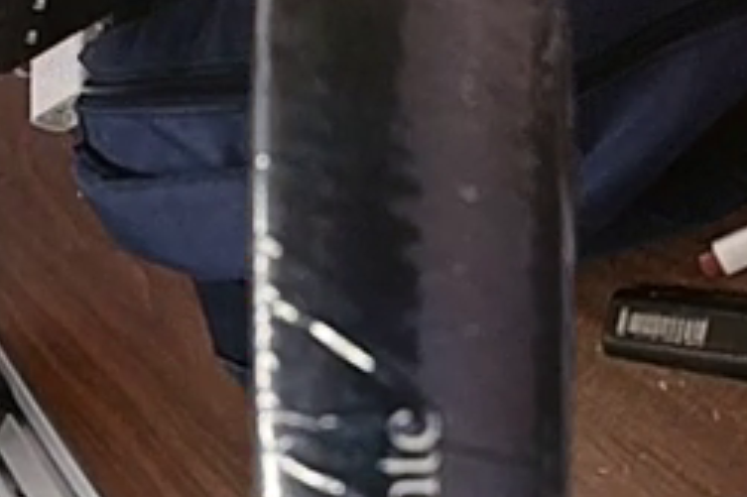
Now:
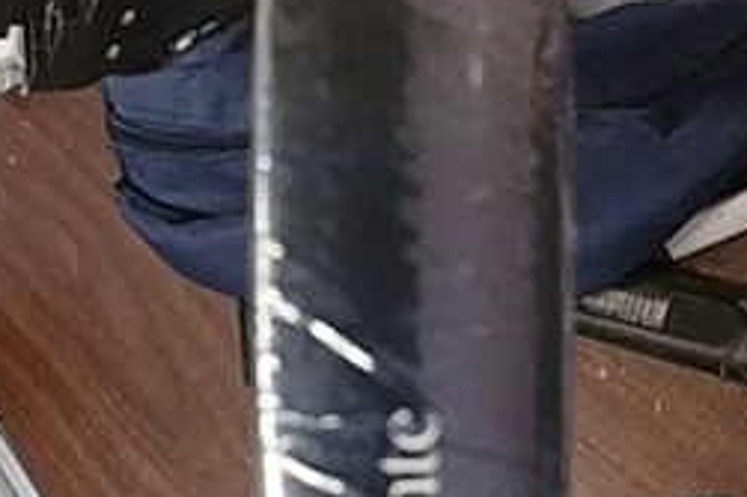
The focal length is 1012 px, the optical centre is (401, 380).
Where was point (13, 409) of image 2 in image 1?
[86, 434]
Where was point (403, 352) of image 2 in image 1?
moved
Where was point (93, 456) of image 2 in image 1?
[168, 478]
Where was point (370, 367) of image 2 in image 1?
moved
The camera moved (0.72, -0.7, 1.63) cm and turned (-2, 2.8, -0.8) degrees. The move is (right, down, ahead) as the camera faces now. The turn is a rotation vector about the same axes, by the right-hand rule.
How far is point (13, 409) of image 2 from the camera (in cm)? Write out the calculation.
Same point in image 1: (86, 434)
Lens distortion: too large to triangulate
Depth by eye ≈ 47.9 cm
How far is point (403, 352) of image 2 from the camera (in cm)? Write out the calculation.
Same point in image 1: it moved, so can't triangulate
Depth by eye ≈ 5.6 cm
